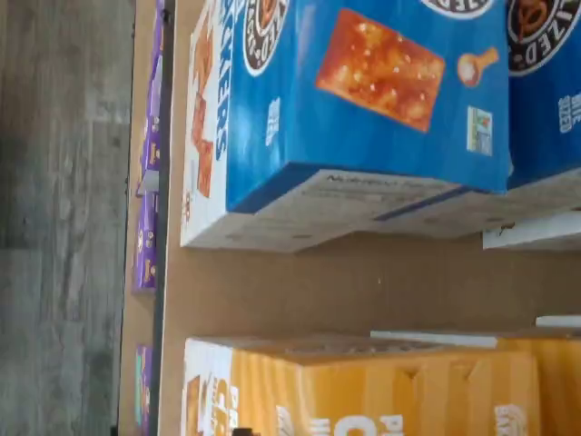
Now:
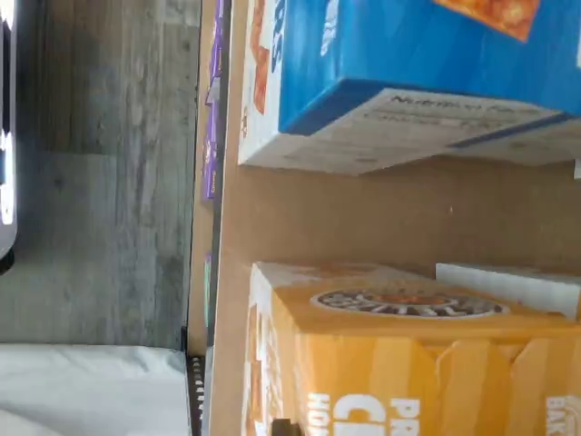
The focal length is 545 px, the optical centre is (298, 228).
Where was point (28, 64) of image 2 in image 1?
out of view
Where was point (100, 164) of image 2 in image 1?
[24, 259]
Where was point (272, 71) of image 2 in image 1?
[217, 159]
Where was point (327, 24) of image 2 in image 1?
[270, 121]
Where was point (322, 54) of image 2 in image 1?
[267, 144]
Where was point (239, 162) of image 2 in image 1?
[181, 243]
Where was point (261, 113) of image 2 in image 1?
[206, 196]
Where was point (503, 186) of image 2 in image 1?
[423, 258]
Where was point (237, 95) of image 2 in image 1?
[178, 183]
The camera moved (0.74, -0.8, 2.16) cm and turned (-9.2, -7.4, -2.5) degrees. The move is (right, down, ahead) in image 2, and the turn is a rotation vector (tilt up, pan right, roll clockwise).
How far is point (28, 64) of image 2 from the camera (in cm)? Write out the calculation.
In image 1: out of view, so can't triangulate
Depth by eye ~ 95.7 cm
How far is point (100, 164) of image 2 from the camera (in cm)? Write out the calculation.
In image 1: (24, 259)
Lens distortion: small
Corrected for the turn = (24, 259) rotated by (9.2, 7.4, 2.5) degrees = (107, 162)
Shift in x = 107 - 100 = 7 px, too small to triangulate
Depth by eye ~ 98.5 cm
